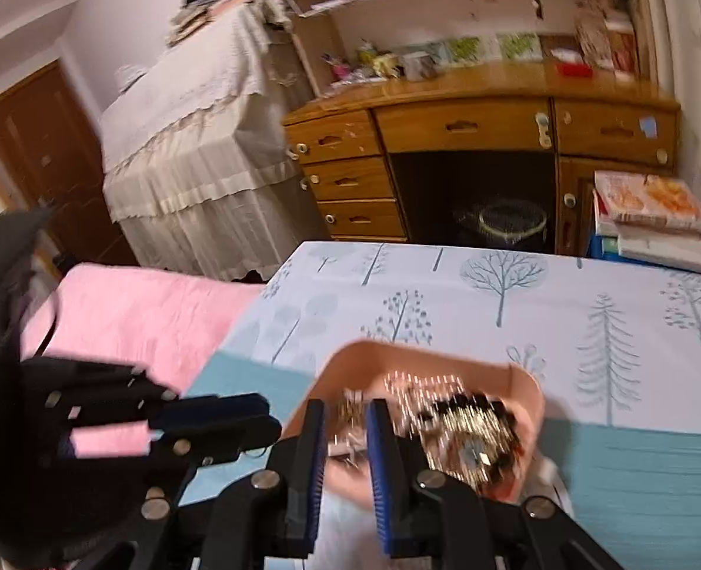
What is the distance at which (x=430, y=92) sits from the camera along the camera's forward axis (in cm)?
84.7

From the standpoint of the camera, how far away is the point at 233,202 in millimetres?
1350

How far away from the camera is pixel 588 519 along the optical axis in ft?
0.542

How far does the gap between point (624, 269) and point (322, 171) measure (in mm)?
1026

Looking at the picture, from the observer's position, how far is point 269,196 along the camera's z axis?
4.191 feet

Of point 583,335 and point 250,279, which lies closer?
point 583,335

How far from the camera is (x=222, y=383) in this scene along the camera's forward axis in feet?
1.251

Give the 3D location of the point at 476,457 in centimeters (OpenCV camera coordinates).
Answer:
(8.8, 11.8, 21.7)

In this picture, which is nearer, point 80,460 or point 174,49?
point 80,460

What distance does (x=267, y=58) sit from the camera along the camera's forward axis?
109.2cm

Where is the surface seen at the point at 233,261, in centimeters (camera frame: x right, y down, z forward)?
(-55.5, -11.6, 164.2)

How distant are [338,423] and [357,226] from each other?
1.059m

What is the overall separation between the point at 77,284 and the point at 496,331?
5.531 ft

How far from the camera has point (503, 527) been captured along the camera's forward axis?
0.061 metres

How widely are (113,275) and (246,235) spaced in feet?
1.905

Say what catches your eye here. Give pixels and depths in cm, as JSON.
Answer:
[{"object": "pink blanket", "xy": [139, 311], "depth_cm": 85.3}]

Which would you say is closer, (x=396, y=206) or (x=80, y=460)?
(x=80, y=460)

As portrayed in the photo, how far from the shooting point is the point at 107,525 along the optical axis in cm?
7.9
